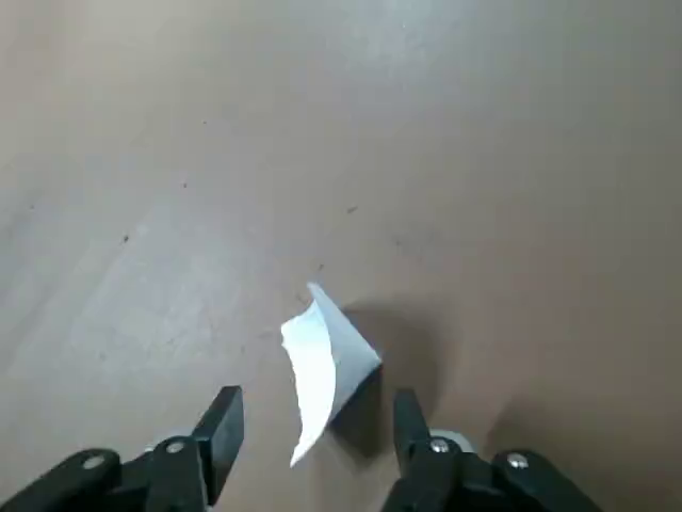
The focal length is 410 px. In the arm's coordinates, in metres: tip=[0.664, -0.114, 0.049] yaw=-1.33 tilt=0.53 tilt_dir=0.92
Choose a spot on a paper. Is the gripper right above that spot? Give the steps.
Paper: at (333, 357)
Going straight down, the gripper lands at: (332, 400)
Gap right in the picture ≈ 0.003 m
Gap up in the picture ≈ 0.017 m
Picture right, in the arm's axes = (cos(yaw), sin(yaw)) = (cos(-1.33), sin(-1.33)) = (0.238, -0.971)
Picture up, in the arm's axes = (-sin(yaw), cos(yaw)) = (0.971, 0.238)
Move = gap right × picture right + gap up × picture up = 0.003 × (0.238, -0.971) + 0.017 × (0.971, 0.238) = (0.017, 0.001) m
New position = tip + move = (0.664, -0.114) + (0.017, 0.001) = (0.681, -0.113) m
Distance to move = √(0.017² + 0.001²) = 0.017 m
Lined up (within 0.02 m)? 0.017 < 0.02, so yes
